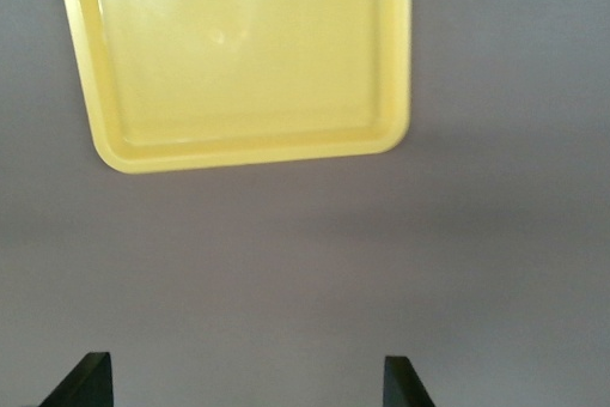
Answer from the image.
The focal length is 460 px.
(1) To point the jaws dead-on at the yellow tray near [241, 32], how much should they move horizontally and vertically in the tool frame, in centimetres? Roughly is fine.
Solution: left: 3 cm, up: 19 cm
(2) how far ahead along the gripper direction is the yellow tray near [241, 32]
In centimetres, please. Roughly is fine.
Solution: about 34 cm
